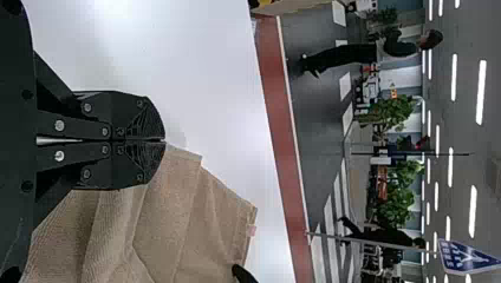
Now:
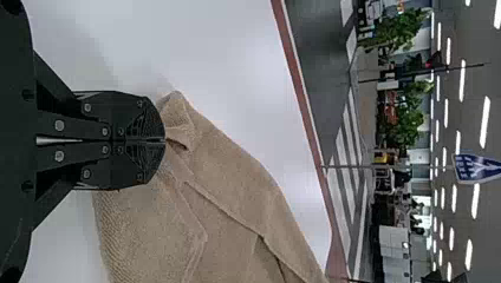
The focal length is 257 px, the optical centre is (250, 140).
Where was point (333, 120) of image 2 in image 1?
[324, 187]
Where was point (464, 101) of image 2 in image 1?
[453, 188]
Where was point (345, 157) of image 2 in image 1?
[333, 227]
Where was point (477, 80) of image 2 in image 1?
[464, 169]
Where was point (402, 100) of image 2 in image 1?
[393, 177]
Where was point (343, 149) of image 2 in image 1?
[331, 218]
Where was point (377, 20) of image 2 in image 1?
[373, 100]
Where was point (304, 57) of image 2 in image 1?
[300, 123]
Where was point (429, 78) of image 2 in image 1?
[420, 159]
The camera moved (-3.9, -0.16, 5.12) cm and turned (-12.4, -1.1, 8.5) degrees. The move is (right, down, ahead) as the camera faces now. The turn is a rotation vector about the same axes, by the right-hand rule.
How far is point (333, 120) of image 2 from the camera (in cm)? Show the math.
Same point in image 1: (324, 187)
Lens distortion: small
Corrected for the turn = (324, 187) rotated by (12.4, 1.1, -8.5) degrees = (331, 119)
Disparity in x = 331 - 333 = -2 px, too small to triangulate
Depth ~ 454.6 cm
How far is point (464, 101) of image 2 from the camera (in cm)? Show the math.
Same point in image 1: (453, 188)
Lens distortion: small
Corrected for the turn = (453, 188) rotated by (12.4, 1.1, -8.5) degrees = (461, 101)
Disparity in x = 461 - 464 = -3 px, too small to triangulate
Depth ~ 682.8 cm
